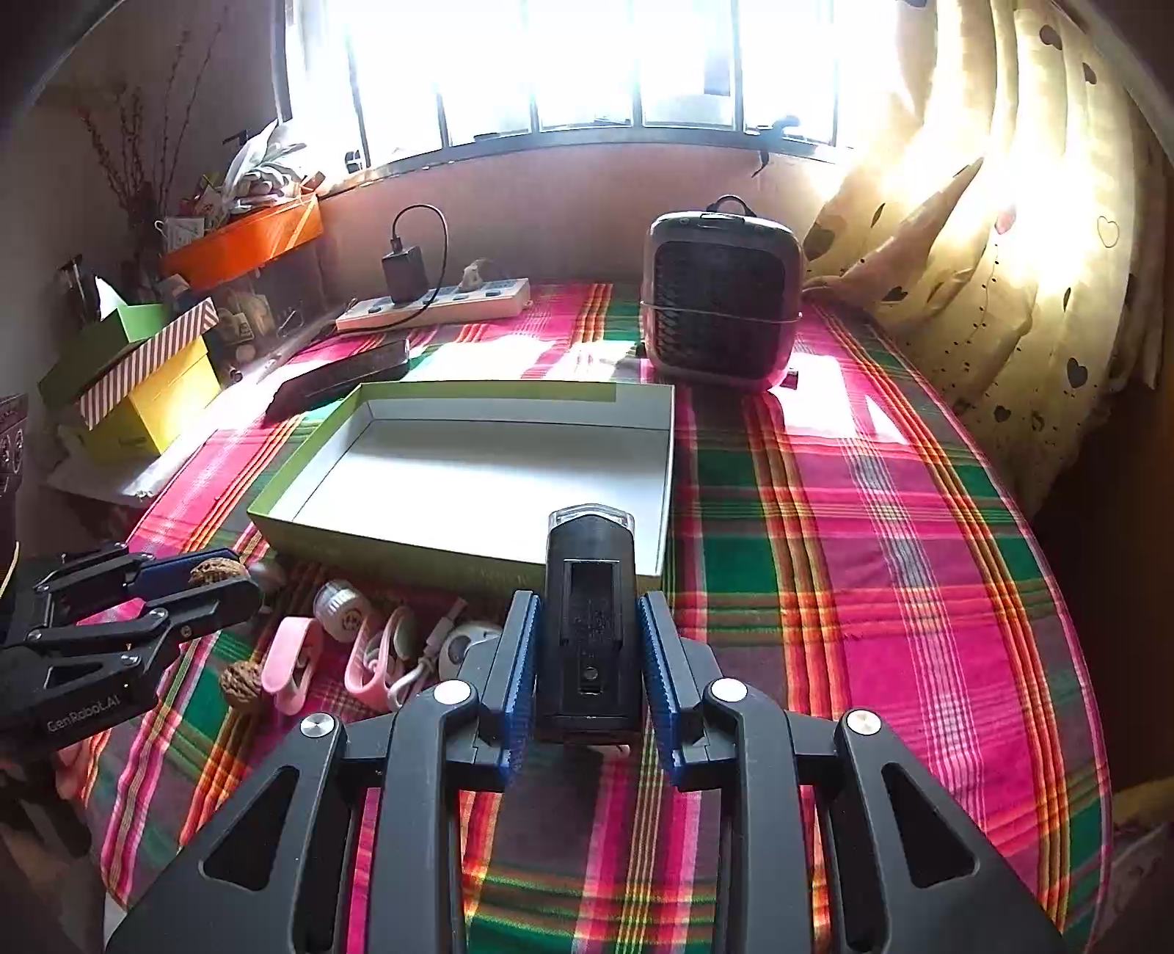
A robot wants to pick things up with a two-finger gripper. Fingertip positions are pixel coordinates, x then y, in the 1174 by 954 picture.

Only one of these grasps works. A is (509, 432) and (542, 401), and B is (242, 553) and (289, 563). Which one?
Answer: A

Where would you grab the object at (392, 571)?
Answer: [[353, 609], [383, 534]]

